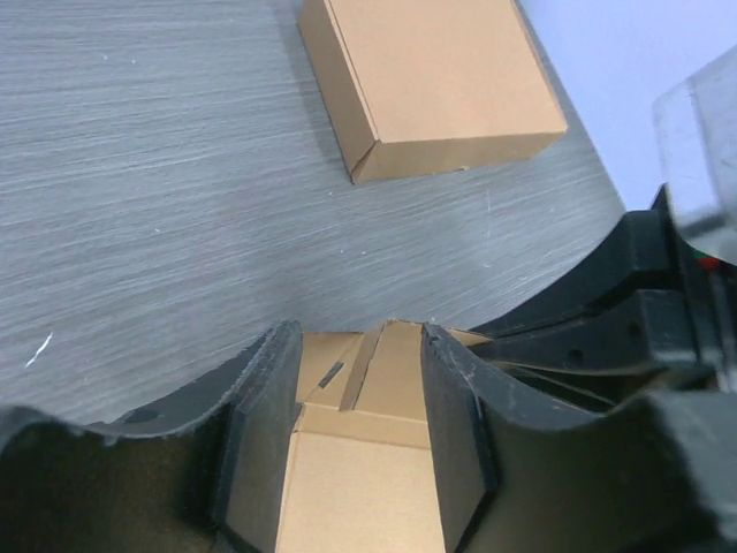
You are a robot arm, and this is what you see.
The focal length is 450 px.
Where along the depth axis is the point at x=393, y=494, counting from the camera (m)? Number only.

0.363

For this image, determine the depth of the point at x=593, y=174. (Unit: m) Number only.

0.610

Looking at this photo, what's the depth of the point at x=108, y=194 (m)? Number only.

0.340

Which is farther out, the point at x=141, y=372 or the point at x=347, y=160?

point at x=347, y=160

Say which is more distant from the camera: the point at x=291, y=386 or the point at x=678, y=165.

point at x=291, y=386

